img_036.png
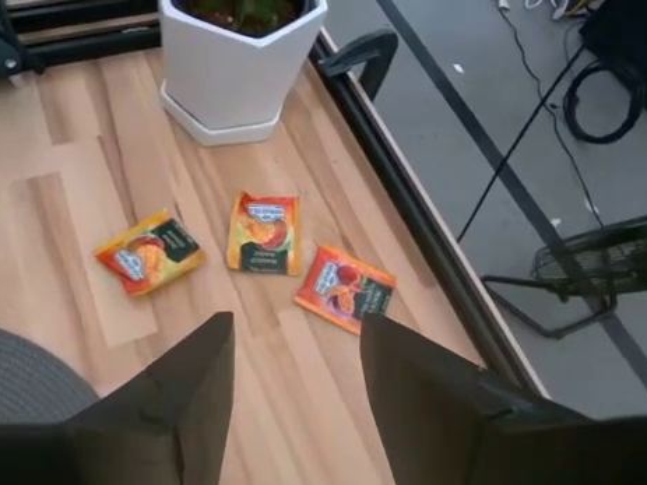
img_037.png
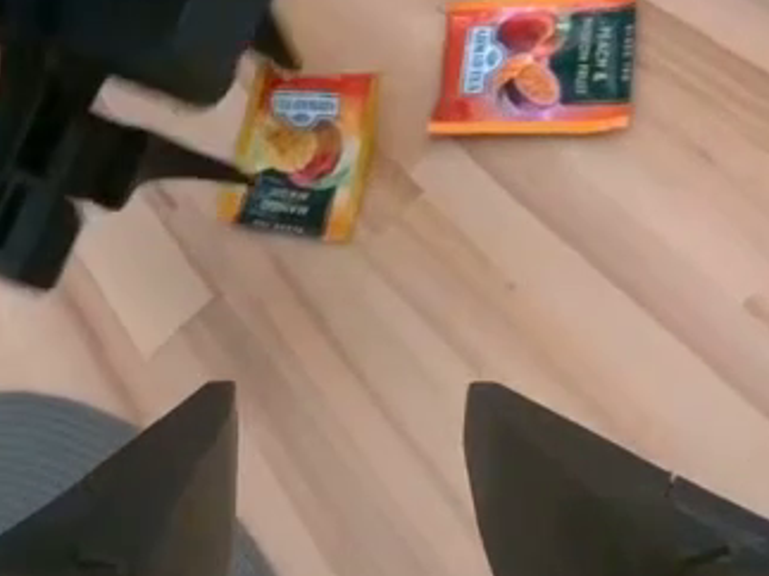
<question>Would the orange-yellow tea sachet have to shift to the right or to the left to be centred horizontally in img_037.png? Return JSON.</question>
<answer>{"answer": "left"}</answer>
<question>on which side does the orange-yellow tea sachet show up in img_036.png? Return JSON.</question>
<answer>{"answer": "left"}</answer>
